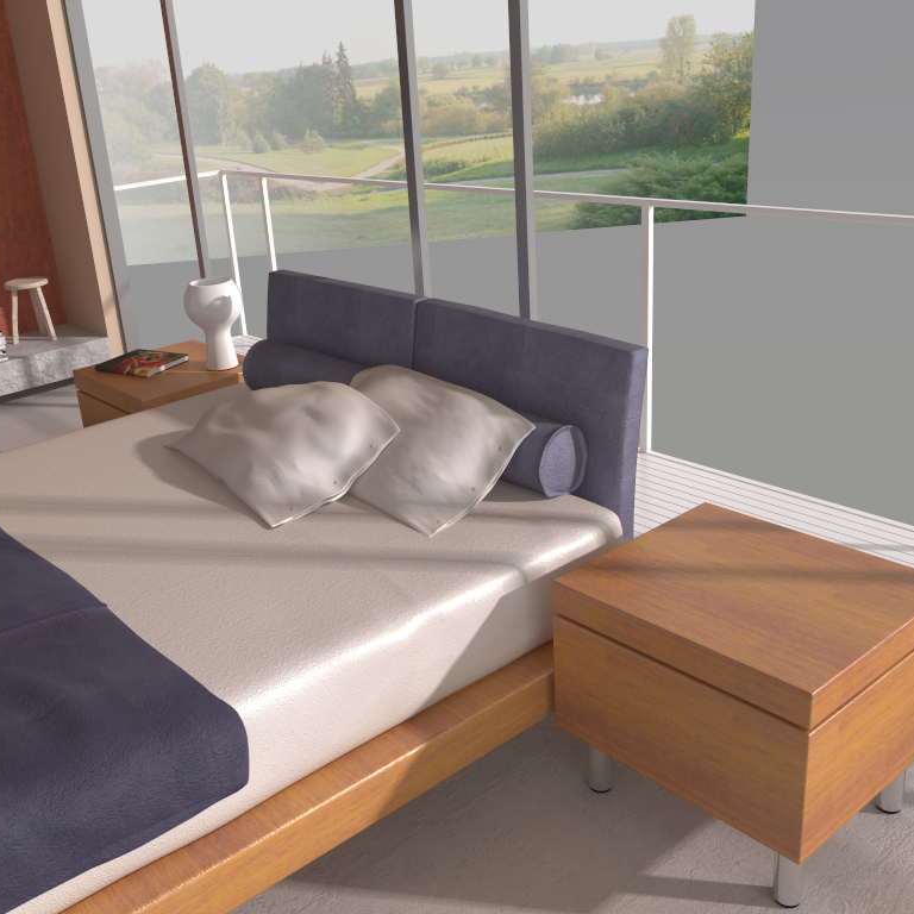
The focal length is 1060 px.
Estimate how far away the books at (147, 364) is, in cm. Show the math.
Edge pixels: (98, 363), (183, 362)
Physical size ≈ 34.2 cm
Apparent size = √((183 - 98)² + (363 - 362)²) = 85 px
Depth = focal length × physical size / apparent size = 1060 × 34.2 / 85 = 426.5 cm
